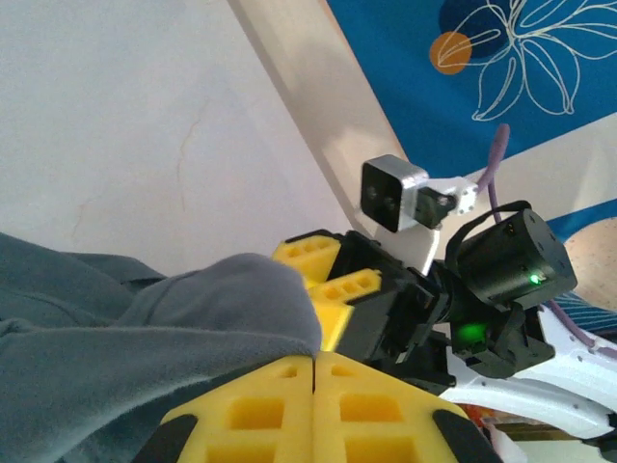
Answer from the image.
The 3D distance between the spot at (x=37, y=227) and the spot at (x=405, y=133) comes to 55 centimetres.
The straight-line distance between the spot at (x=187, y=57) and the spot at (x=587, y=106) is 56 centimetres.
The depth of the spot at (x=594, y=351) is 36 centimetres.
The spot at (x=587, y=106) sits 53 centimetres from the camera.
